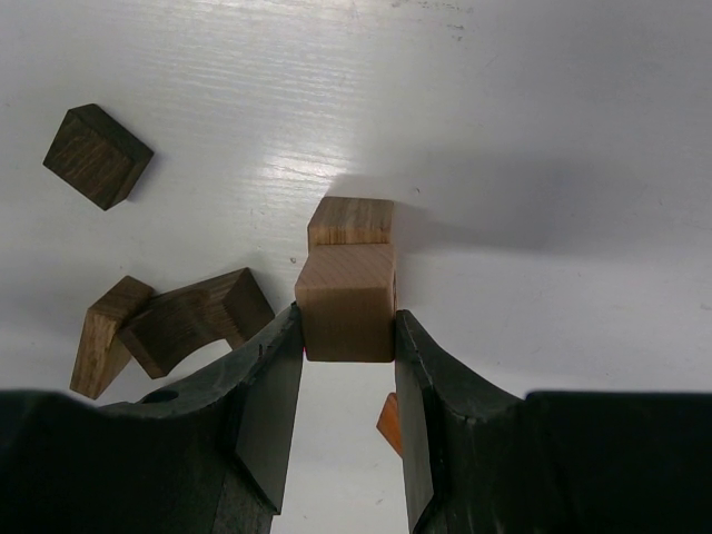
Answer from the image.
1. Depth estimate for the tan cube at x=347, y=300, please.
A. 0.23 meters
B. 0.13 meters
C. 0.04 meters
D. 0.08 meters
B
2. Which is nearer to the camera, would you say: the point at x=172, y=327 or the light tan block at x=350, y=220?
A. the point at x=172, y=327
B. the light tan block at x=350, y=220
B
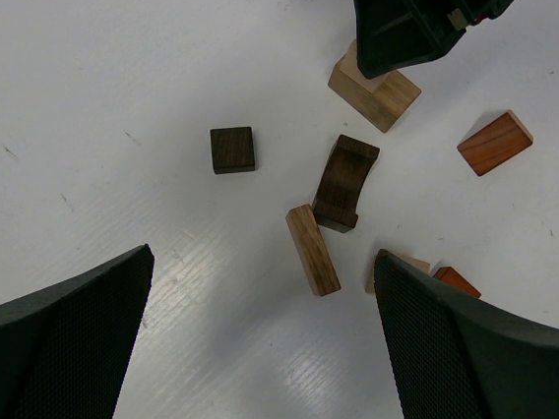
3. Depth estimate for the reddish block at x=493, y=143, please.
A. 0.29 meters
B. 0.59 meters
A
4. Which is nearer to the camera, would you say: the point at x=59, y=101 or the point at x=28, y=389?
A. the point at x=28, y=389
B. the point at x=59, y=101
A
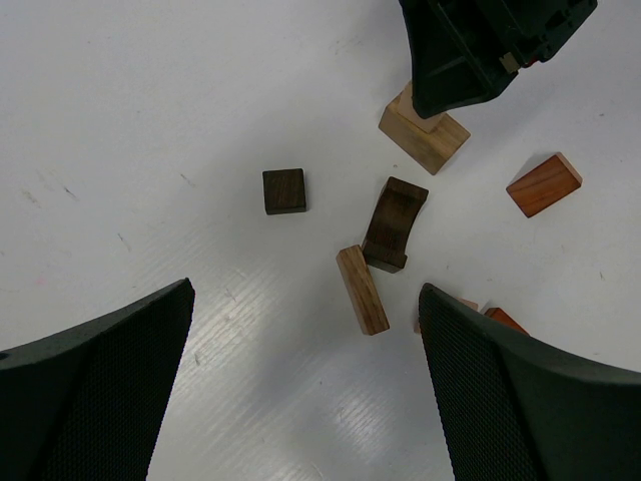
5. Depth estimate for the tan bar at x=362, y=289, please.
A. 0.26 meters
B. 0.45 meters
A
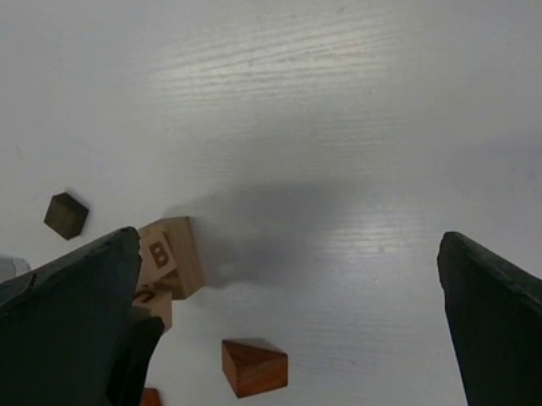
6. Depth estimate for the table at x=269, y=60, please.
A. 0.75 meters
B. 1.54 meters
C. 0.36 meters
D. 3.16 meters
C
